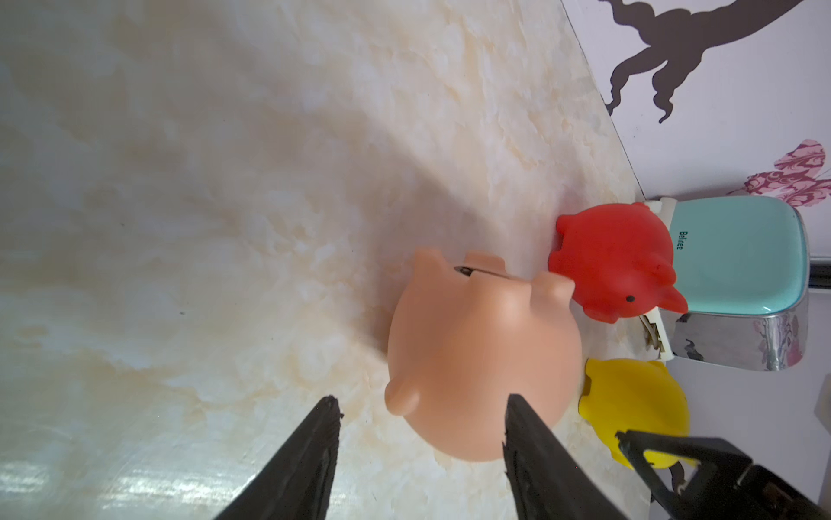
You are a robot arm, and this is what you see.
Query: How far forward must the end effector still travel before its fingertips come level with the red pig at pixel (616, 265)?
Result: 17.6 cm.
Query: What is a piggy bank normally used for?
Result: It is used for saving coins and spare cash.
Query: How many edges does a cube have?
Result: A cube has twelve edges.
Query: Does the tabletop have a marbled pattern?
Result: Yes, it has a cream and tan marbled pattern.
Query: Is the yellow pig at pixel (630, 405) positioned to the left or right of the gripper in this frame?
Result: Right.
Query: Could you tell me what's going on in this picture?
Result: A gripper's dark fingers are over a marbled surface with a rounded peach-coloured figure, a red toy pig, a yellow object and a teal-topped appliance near a white wall.
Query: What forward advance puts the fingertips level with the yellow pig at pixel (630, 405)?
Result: 16.3 cm.
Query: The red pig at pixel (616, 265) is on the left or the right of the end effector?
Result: Right.
